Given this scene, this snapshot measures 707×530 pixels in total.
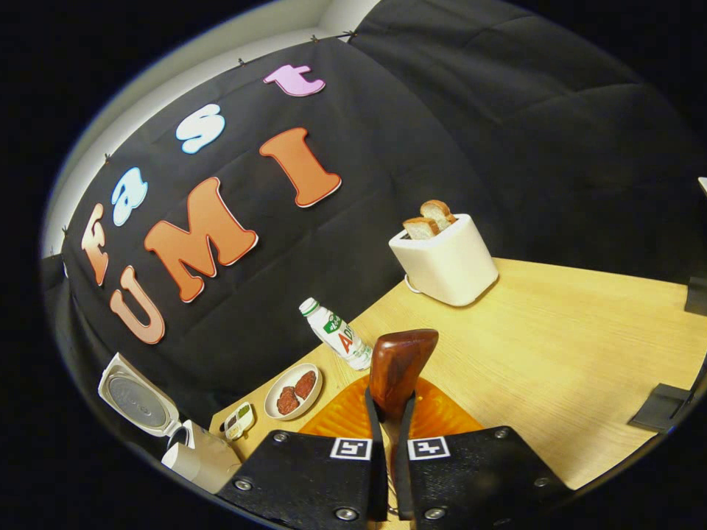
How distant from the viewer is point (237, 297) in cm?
68.6

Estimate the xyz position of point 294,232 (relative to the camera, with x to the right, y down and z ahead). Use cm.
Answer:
(-18.2, -11.0, 69.8)

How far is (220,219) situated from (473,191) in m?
0.890

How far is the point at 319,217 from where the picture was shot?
706 millimetres

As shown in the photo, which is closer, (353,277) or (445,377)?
(445,377)

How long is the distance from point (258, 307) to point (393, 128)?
2.701ft

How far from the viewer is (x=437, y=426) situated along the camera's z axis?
0.071 metres

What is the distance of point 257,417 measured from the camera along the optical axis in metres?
0.489

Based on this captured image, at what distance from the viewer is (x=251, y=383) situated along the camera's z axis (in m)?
0.730

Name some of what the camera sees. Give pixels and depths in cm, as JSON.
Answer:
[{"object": "wooden spoon", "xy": [400, 361], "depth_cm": 8.6}, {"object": "wooden table", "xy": [577, 353], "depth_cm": 16.2}, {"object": "small bottle", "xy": [336, 335], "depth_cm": 41.0}, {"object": "white toaster", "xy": [445, 258], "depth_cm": 35.6}, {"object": "tiny dish", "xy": [238, 421], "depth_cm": 48.5}, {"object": "plate", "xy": [292, 390], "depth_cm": 50.1}]

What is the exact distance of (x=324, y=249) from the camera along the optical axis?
72.2cm

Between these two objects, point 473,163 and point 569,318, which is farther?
point 473,163

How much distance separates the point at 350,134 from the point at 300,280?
56.7cm

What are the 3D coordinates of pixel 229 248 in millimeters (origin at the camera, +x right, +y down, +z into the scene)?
(-389, -59, 660)

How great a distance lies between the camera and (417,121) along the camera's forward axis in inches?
27.73

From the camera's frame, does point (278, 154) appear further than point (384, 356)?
Yes

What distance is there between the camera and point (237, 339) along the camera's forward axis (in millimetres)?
701

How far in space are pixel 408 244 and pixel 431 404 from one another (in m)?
0.364
